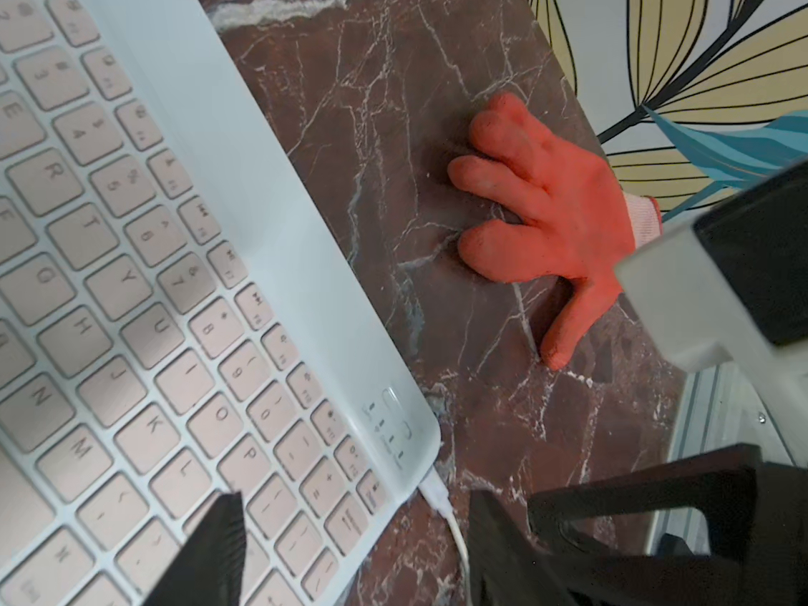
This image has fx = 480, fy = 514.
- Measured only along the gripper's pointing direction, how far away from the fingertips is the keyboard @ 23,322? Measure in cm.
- 4.4 cm.
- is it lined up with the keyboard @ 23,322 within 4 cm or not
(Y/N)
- N.
